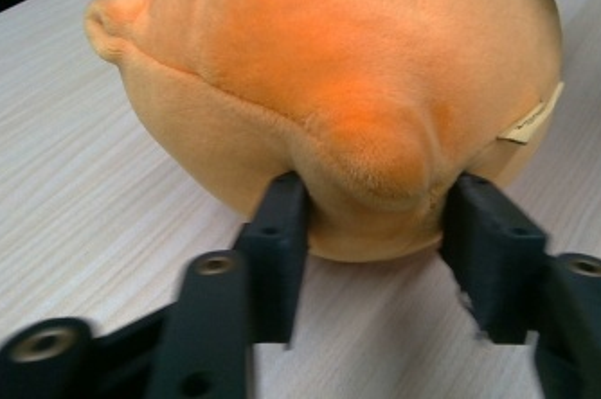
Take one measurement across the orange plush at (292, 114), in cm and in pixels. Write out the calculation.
Physical size ~ 10.7 cm
Opposite edges: (137, 114), (547, 114)
Apparent size = 547 - 137 = 410 px
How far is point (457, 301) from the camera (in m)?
0.13
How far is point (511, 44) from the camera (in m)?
0.10
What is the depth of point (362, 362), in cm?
12.3
